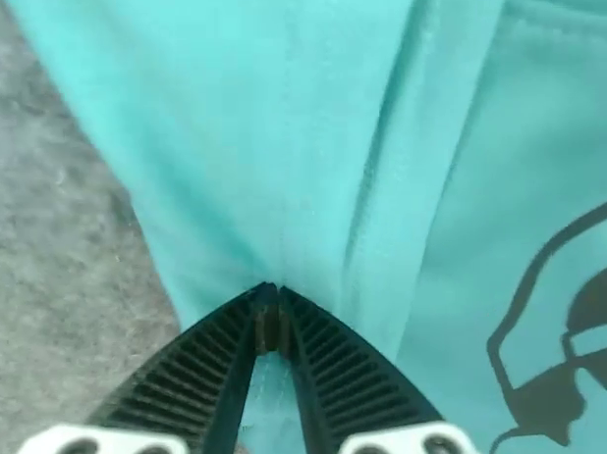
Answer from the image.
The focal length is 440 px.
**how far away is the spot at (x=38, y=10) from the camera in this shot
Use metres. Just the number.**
0.092

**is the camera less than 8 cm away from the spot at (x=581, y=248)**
no

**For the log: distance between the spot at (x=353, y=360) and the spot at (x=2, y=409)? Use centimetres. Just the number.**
14.8

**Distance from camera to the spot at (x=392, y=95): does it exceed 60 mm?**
yes

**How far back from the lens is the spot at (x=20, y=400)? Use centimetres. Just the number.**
16.4

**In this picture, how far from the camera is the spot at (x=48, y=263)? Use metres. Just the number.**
0.130

